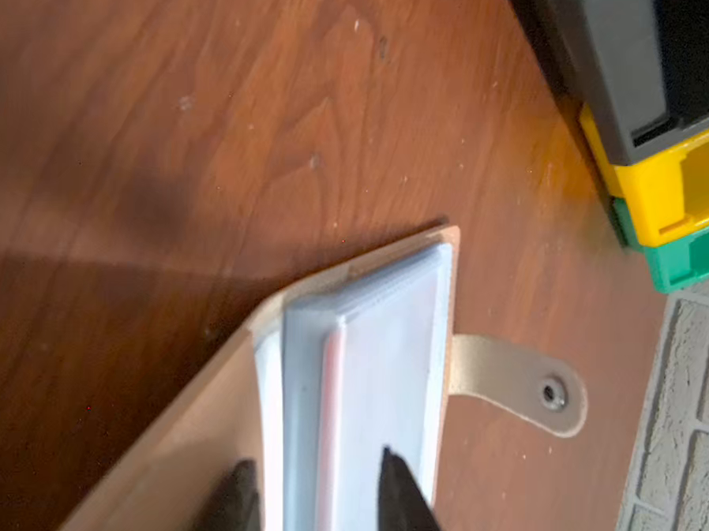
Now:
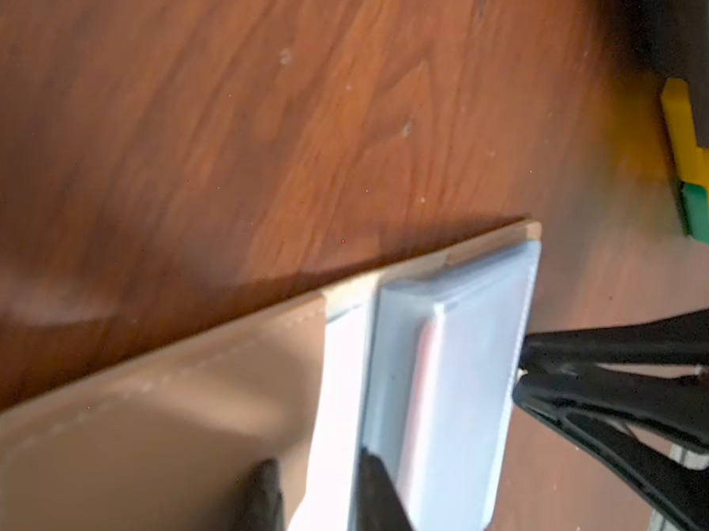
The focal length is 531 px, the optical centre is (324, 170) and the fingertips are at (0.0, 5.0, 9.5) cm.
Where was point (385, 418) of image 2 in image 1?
[301, 428]
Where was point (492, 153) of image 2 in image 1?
[404, 178]
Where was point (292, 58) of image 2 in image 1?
[192, 105]
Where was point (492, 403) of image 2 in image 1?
[410, 405]
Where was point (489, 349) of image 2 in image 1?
[398, 353]
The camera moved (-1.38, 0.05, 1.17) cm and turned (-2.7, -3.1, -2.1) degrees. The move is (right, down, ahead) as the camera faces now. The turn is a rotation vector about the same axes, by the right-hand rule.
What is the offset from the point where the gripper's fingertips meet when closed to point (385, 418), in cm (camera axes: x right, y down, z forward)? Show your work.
Match in image 1: (301, 428)
Lens distortion: small
Without the rotation = (301, 428) rotated by (2.7, 3.1, 2.1) degrees = (321, 397)
Disparity in x = 321 - 385 = -64 px
Pixels from centre = 321 - 324 = -3 px
Depth = (focal length * move right - pixels from centre * move ahead) / disparity = (531 * (-1.38) - (-3) * 1.17) / (-64) = (-732.78 - (-3.51)) / (-64) = -729.27 / (-64) = 11.4 cm
Right of the camera ≈ 1.3 cm
Down from the camera ≈ 5.0 cm
Offset = (right, down, depth) - fingertips = (1.3, 5.0, 11.4) - (0.0, 5.0, 9.5) = (1.3, 0.0, 1.9) cm
Between the fingers? no
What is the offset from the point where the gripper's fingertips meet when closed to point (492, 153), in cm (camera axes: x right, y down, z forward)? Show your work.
Match in image 1: (404, 178)
Lens distortion: small
Without the rotation = (404, 178) rotated by (2.7, 3.1, 2.1) degrees = (434, 156)
Disparity in x = 434 - 492 = -58 px
Pixels from centre = 434 - 324 = 110 px
Depth = (focal length * move right - pixels from centre * move ahead) / disparity = (531 * (-1.38) - 110 * 1.17) / (-58) = (-732.78 - 128.7) / (-58) = -861.48 / (-58) = 14.9 cm
Right of the camera = (x - centre x) * depth / focal length = (492 - 324) * 14.9 / 531 = 4.7 cm
Down from the camera = (y - centre y) * depth / focal length = (153 - 170) * 14.9 / 531 = -0.5 cm
Offset = (right, down, depth) - fingertips = (4.7, -0.5, 14.9) - (0.0, 5.0, 9.5) = (4.7, -5.5, 5.4) cm
Between the fingers? no
